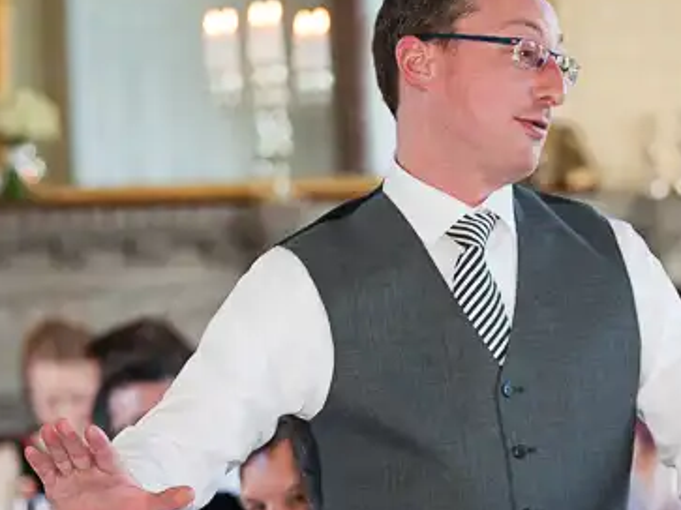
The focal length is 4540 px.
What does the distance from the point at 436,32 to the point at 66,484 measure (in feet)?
2.67

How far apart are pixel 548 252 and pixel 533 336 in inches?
5.7

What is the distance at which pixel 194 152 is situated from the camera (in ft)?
45.9

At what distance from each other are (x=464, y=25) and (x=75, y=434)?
2.64 ft

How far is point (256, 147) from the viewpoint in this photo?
554 inches

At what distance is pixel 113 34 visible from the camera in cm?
1391

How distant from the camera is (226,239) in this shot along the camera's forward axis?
13.9m

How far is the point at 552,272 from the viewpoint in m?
4.62

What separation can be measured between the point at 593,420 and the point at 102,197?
9362 millimetres

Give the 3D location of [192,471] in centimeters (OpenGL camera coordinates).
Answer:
(-14, -20, -426)

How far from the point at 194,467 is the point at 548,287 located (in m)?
0.51

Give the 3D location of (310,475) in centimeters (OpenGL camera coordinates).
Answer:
(-3, -22, -460)

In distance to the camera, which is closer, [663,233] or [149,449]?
[149,449]

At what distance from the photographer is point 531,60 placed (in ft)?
15.1

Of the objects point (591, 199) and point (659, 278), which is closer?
point (659, 278)

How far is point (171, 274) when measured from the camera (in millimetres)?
13894

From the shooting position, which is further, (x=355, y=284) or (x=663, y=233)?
(x=663, y=233)

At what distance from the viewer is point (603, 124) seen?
14.7 meters

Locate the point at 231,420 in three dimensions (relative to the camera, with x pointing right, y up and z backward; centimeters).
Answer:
(-10, -16, -433)

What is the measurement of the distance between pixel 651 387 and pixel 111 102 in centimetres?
937

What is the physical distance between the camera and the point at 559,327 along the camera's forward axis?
4558 millimetres
